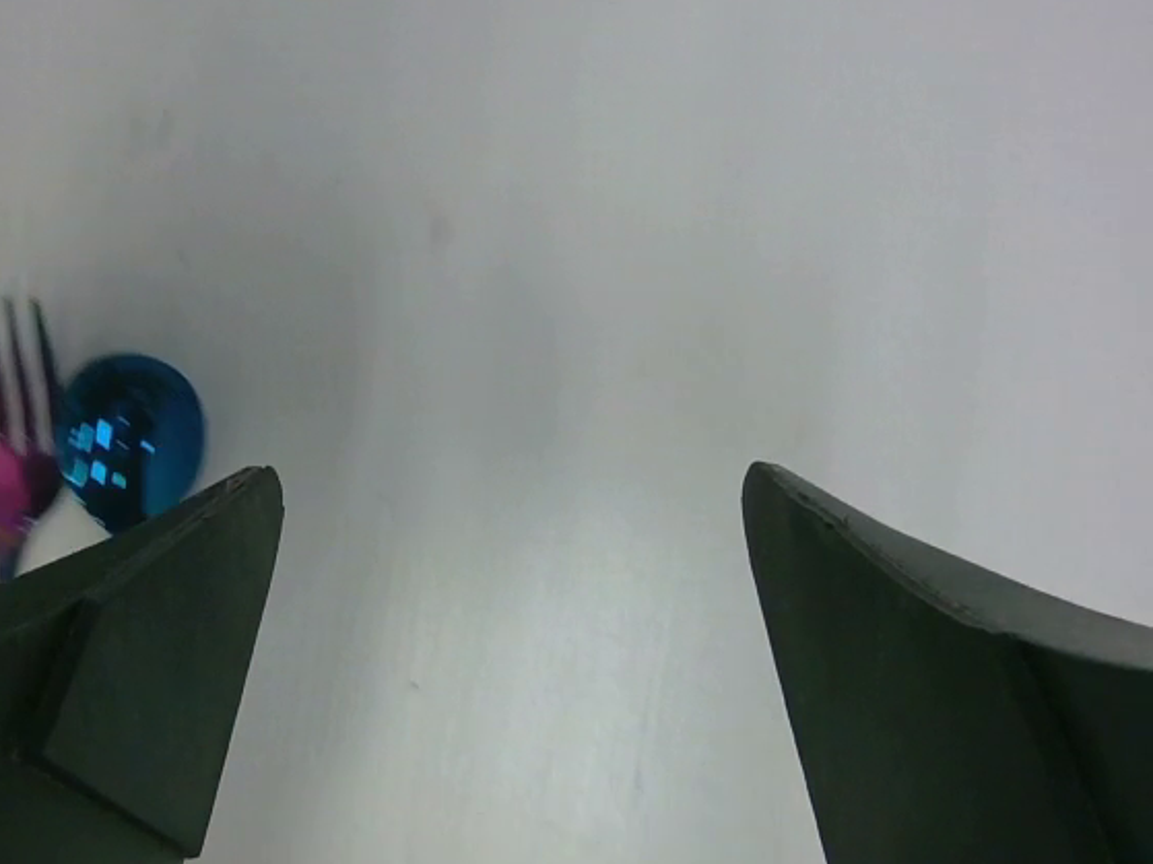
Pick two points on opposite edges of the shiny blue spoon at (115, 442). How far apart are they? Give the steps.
True size ≈ 3.8 cm
Edges: (61, 467), (198, 405)
Size in the image = sqrt((198 - 61)^2 + (467 - 405)^2) = 150 px
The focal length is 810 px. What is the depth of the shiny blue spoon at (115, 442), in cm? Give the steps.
Distance = focal length * true size / size in the image = 810 * 3.8 / 150 = 20.5 cm
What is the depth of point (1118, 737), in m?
0.06
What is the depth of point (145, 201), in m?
0.24
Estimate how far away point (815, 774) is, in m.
0.11
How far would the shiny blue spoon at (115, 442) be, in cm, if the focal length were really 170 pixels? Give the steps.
Distance = focal length * true size / size in the image = 170 * 3.8 / 150 = 4.3 cm
